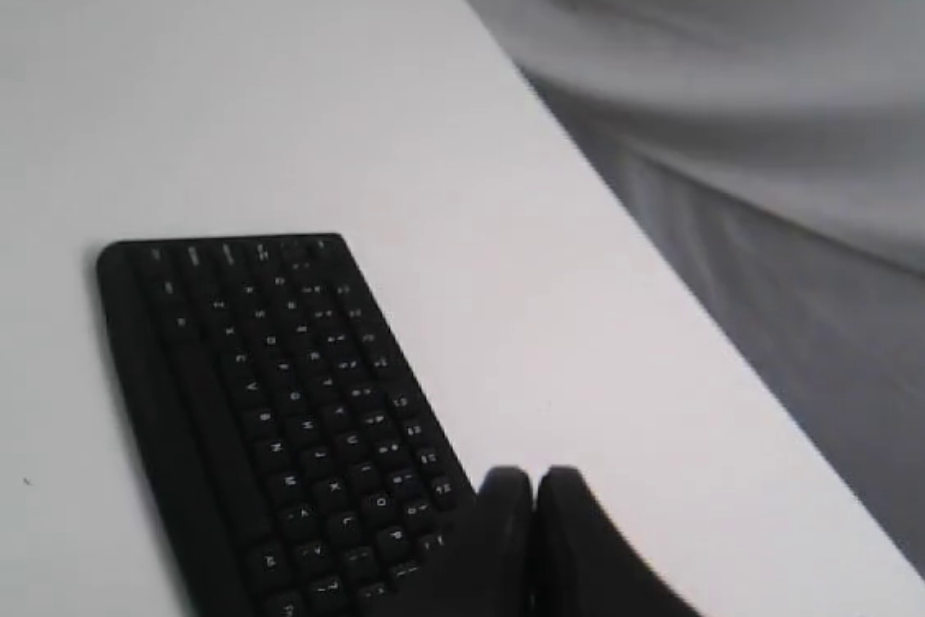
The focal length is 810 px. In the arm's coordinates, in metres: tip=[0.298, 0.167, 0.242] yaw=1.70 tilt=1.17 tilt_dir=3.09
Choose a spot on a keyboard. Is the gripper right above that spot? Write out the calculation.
Keyboard: at (279, 407)
Where the gripper would land: below the picture
Offset right in the picture ~ -0.025 m
Offset up in the picture ~ 0.205 m
Picture right, in the arm's axes = (cos(yaw), sin(yaw)) = (cos(1.70), sin(1.70)) = (-0.129, 0.992)
Picture up, in the arm's axes = (-sin(yaw), cos(yaw)) = (-0.992, -0.129)
Move = offset right * picture right + offset up * picture up = -0.025 * (-0.129, 0.992) + 0.205 * (-0.992, -0.129) = (-0.200, -0.051) m
Goal = tip + move = (0.298, 0.167) + (-0.200, -0.051) = (0.098, 0.116) m
Length of the move = sqrt((-0.200)**2 + (-0.051)**2) = 0.206 m
Lined up (within 0.02 m)? 0.206 >= 0.02, so no
